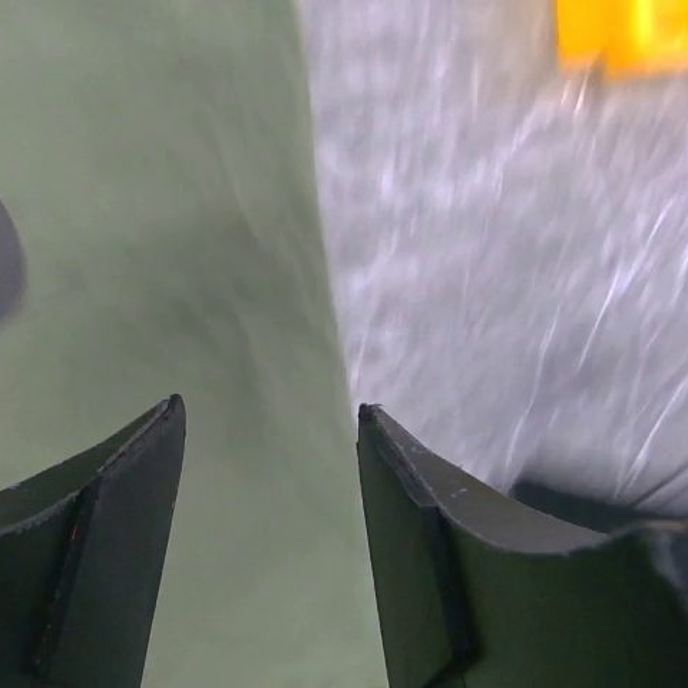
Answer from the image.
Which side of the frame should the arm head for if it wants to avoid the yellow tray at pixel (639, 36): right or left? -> left
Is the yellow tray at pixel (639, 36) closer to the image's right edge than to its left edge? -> yes
